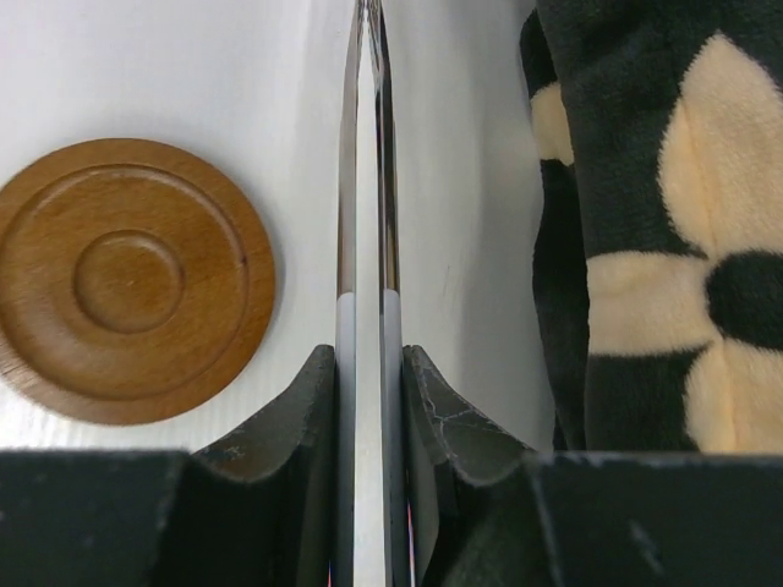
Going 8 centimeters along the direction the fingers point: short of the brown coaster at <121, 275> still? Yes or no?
No.
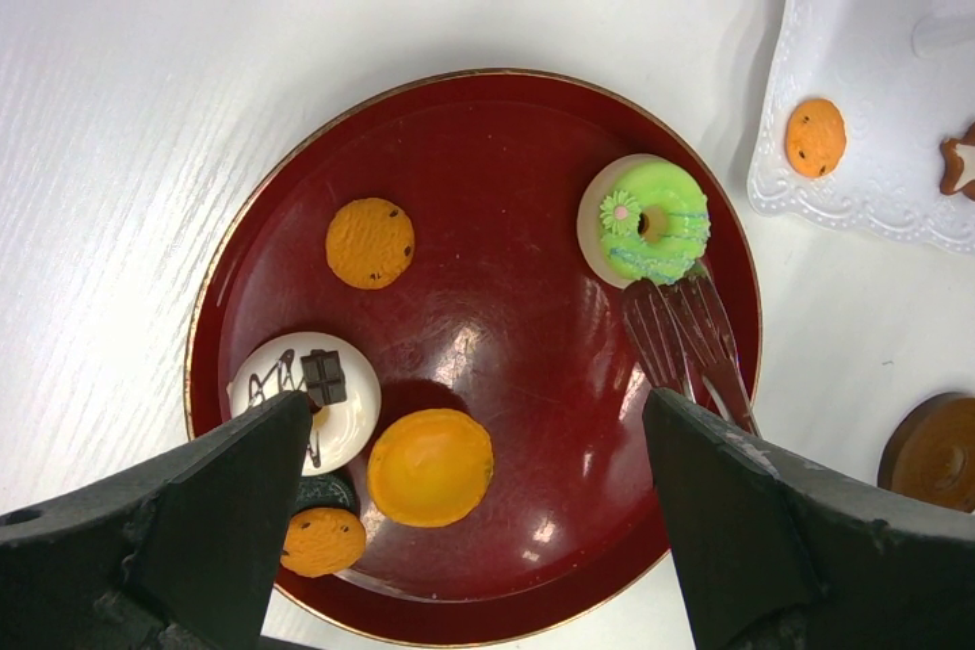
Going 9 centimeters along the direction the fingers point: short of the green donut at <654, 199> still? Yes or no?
Yes.
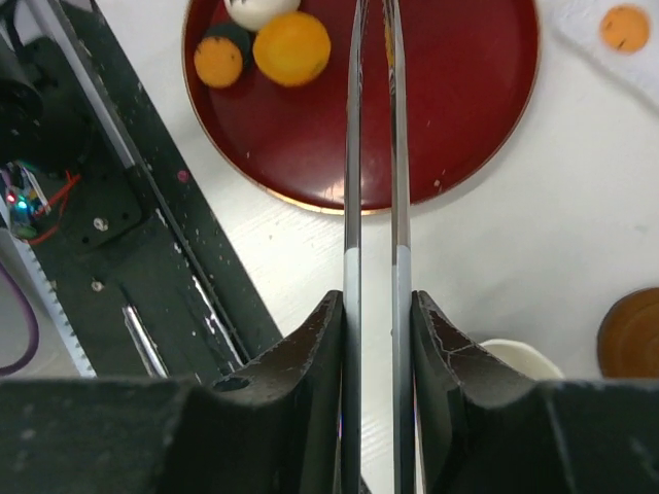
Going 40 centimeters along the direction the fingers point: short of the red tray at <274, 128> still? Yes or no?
No.
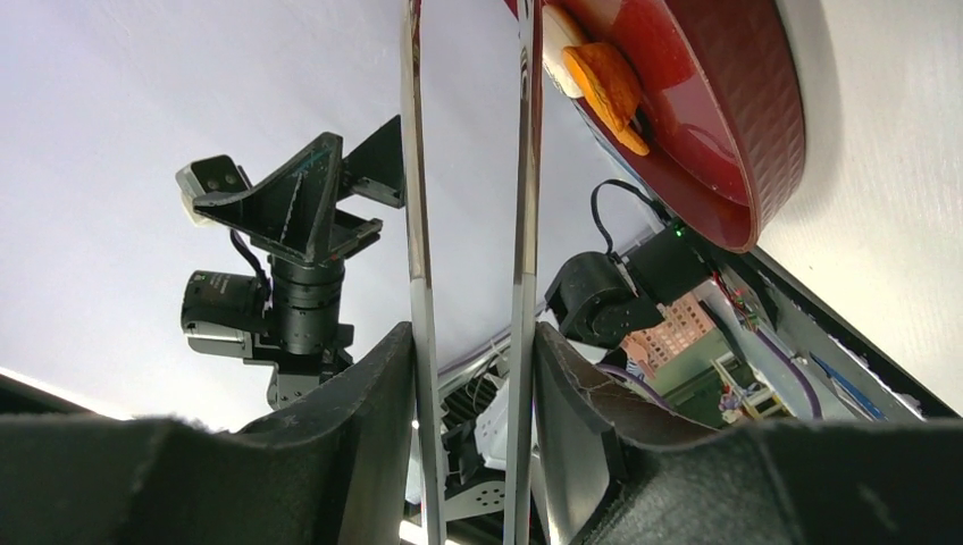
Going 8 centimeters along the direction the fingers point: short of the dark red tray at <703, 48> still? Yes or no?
No.
